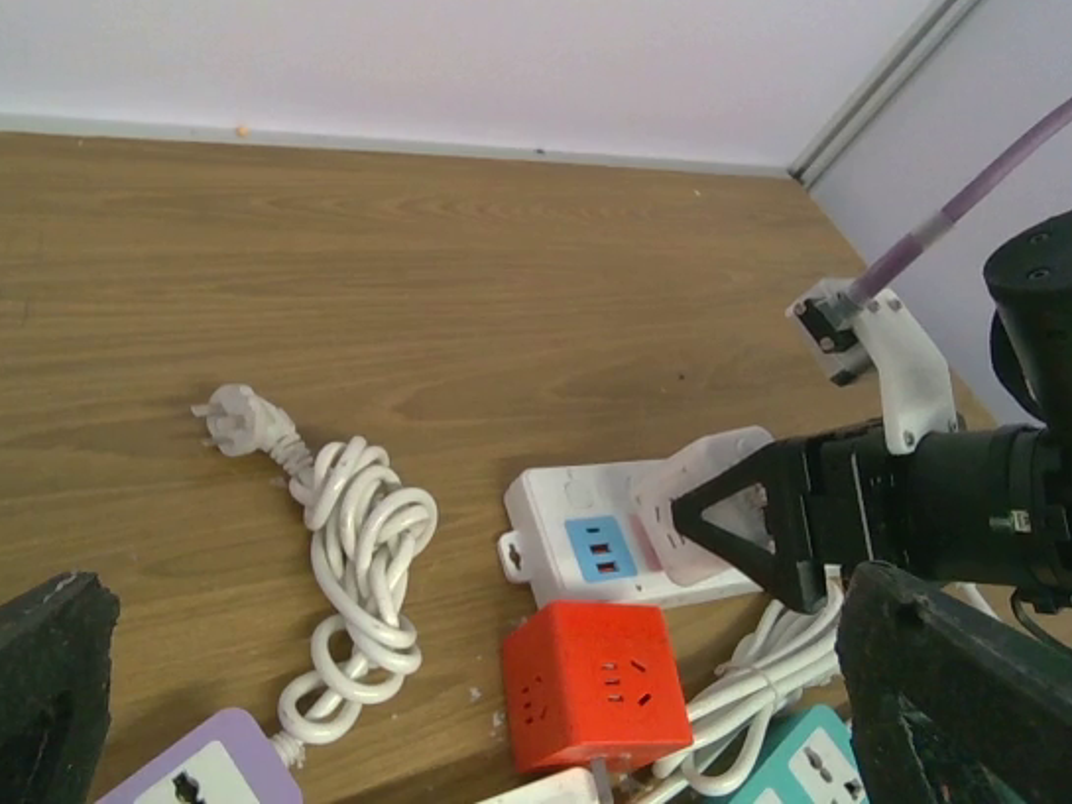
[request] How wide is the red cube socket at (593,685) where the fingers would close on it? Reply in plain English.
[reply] The true width of the red cube socket at (593,685) is 7.8 cm.
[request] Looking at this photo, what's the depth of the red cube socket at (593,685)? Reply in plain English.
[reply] The red cube socket at (593,685) has a depth from the camera of 31.7 cm.
